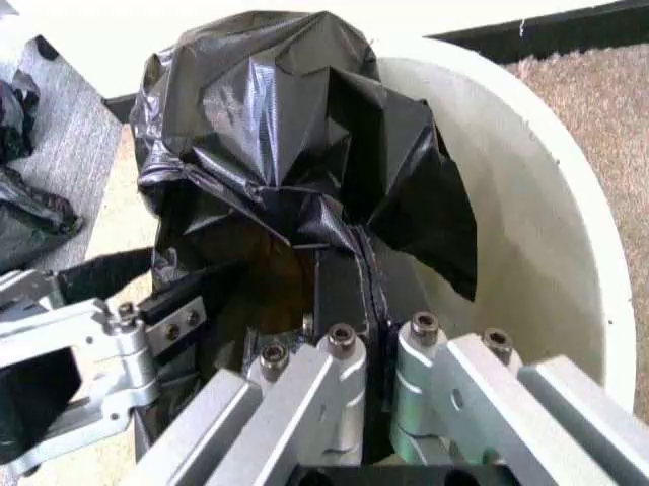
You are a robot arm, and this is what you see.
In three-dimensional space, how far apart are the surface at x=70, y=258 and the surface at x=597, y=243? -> Roughly 84.0 cm.
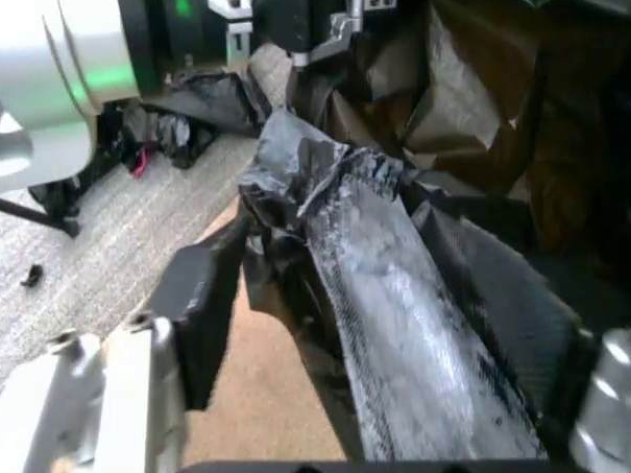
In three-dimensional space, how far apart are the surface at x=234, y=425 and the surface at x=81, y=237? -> Roughly 56.0 cm.
